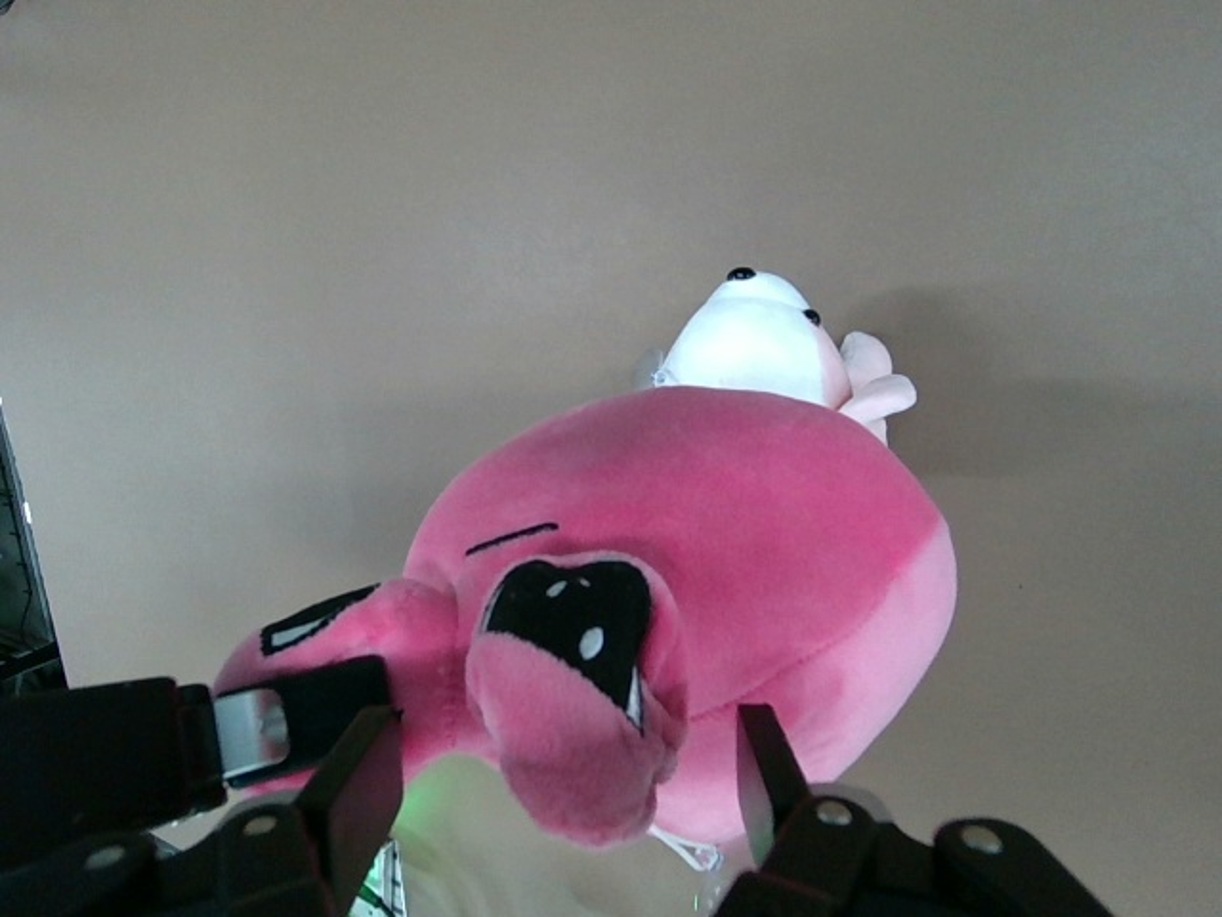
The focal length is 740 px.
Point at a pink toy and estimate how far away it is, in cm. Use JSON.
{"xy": [676, 554], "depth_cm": 17.2}
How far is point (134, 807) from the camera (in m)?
0.160
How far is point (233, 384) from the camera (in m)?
0.840
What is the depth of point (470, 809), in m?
0.789
